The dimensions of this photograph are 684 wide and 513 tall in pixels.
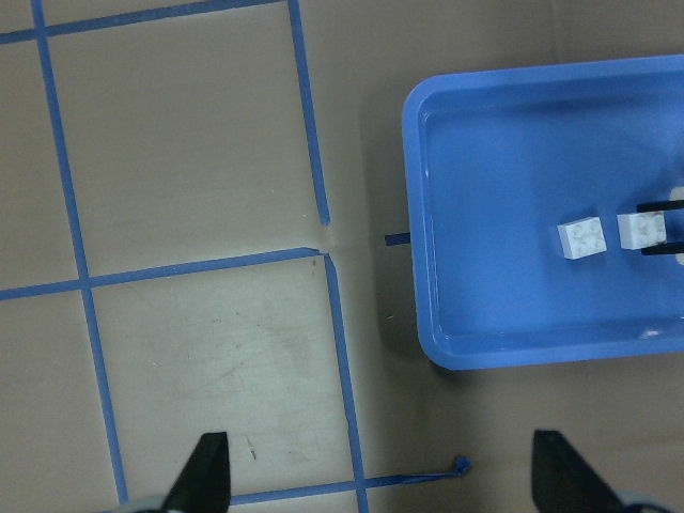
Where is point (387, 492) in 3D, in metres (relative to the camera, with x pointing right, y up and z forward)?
(0.041, -0.238, 0.498)

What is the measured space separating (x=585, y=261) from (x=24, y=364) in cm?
56.2

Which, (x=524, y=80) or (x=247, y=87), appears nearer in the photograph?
(x=524, y=80)

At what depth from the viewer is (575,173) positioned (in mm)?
470

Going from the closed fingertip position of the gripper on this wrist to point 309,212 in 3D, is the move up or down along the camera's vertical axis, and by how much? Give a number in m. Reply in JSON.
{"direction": "up", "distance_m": 0.101}

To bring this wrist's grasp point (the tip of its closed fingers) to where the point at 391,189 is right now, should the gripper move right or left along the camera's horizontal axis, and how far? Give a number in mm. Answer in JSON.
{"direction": "right", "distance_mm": 31}

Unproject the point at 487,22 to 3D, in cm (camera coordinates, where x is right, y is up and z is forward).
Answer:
(13.2, 21.7, 46.1)

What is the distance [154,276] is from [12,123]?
0.653ft

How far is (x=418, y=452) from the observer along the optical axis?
49.4 cm

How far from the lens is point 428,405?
49.0 centimetres

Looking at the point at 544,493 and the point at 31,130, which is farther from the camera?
the point at 31,130

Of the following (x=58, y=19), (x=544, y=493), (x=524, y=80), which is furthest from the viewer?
(x=58, y=19)

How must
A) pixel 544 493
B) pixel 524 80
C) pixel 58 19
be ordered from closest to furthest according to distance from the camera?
pixel 544 493 → pixel 524 80 → pixel 58 19

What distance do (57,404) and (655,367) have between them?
596 millimetres

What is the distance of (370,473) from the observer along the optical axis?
0.50m

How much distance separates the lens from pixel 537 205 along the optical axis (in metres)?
0.47

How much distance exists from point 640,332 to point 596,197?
5.29 inches

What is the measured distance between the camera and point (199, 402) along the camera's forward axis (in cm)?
49.3

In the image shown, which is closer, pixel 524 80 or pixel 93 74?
pixel 524 80

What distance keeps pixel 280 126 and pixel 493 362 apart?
0.974 ft

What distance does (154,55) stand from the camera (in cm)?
46.7

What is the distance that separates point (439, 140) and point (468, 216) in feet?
0.25

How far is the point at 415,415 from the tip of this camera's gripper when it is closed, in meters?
0.35

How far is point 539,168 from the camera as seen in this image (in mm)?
470

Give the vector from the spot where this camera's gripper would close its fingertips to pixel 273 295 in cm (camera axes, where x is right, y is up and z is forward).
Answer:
(-8.4, 2.0, 32.3)

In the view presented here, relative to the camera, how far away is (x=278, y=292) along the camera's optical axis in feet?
1.59

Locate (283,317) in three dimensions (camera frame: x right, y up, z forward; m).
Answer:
(-0.062, -0.061, 0.485)
